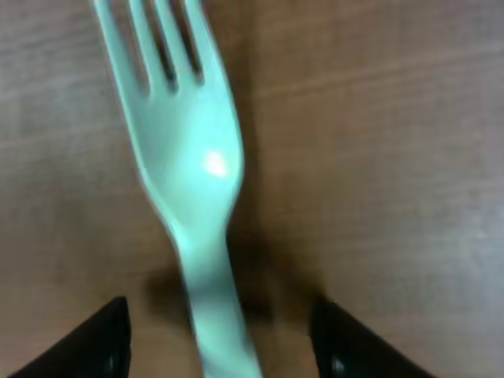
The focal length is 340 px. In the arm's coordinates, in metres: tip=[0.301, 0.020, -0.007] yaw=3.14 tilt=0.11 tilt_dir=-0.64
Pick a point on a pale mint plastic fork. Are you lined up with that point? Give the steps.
Pale mint plastic fork: at (187, 158)
Where the gripper would land: (229, 312)
Error right in the image ≈ -0.011 m
Error up in the image ≈ 0.044 m
Image right, in the arm's axes = (cos(yaw), sin(yaw)) = (cos(3.14), sin(3.14)) = (-1.000, 0.002)
Image up, in the arm's axes = (-sin(yaw), cos(yaw)) = (-0.002, -1.000)
Move = error right · image right + error up · image up = -0.011 · (-1.000, 0.002) + 0.044 · (-0.002, -1.000) = (0.011, -0.044) m
Target = tip + move = (0.301, 0.020) + (0.011, -0.044) = (0.312, -0.024) m
Distance to move = √(0.011² + (-0.044)²) = 0.045 m
Lined up (within 0.02 m)? 0.045 ≥ 0.02, so no
